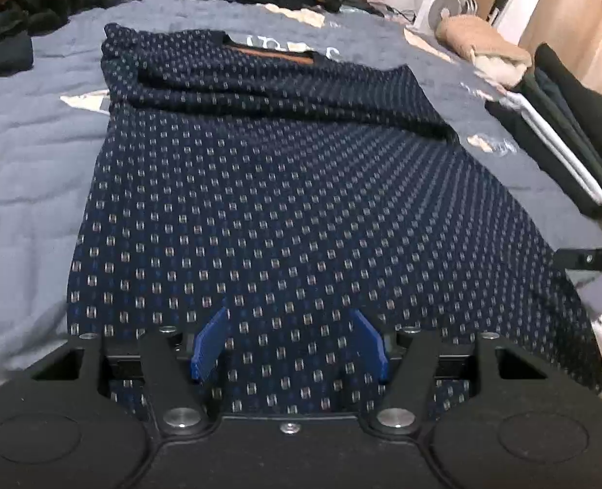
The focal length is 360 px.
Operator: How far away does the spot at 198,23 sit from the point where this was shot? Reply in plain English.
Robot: The spot at 198,23 lies at roughly 54.7 cm from the camera.
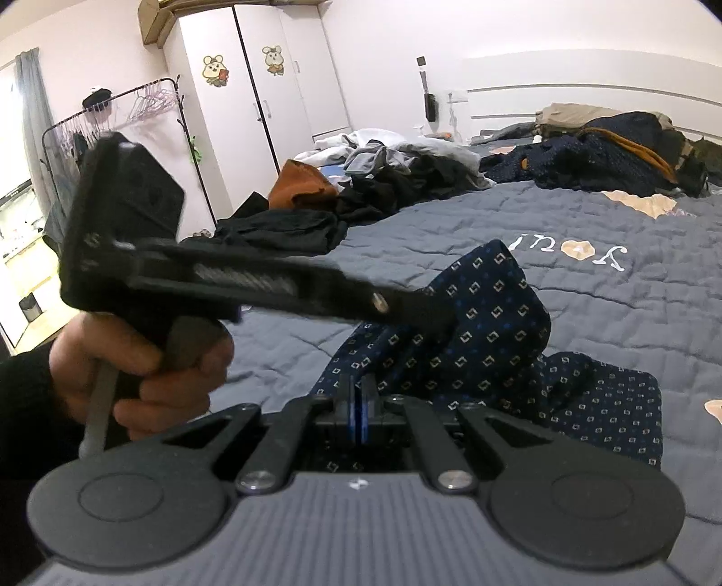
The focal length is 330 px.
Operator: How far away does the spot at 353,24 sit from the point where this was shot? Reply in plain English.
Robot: The spot at 353,24 lies at roughly 185.7 cm from the camera.
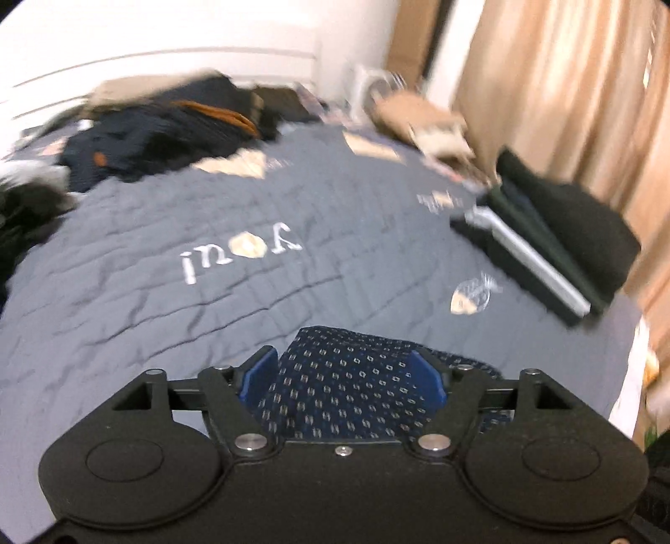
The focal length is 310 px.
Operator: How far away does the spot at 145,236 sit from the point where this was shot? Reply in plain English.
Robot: The spot at 145,236 lies at roughly 43.5 cm from the camera.
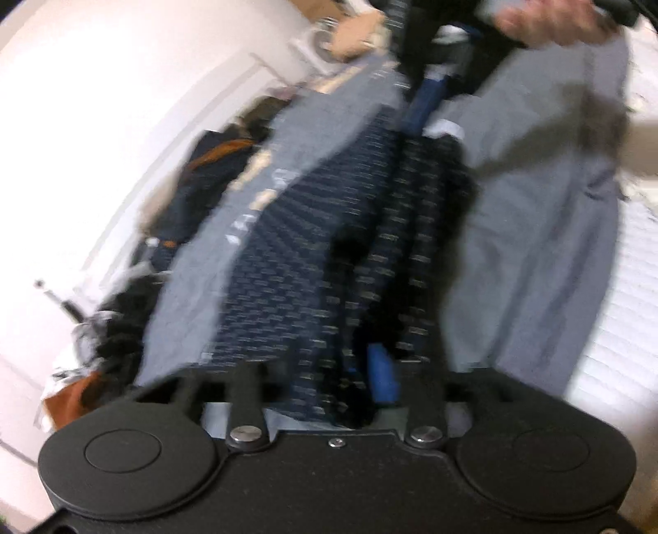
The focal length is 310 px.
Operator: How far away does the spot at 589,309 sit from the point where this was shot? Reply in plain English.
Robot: The spot at 589,309 lies at roughly 15.0 cm from the camera.
